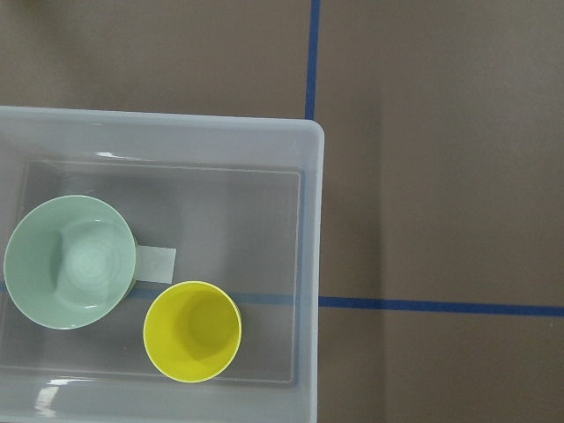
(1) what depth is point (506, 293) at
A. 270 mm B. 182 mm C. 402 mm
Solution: C.
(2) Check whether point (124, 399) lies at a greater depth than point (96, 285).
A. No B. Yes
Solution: A.
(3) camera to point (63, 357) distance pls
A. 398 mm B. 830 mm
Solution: A.
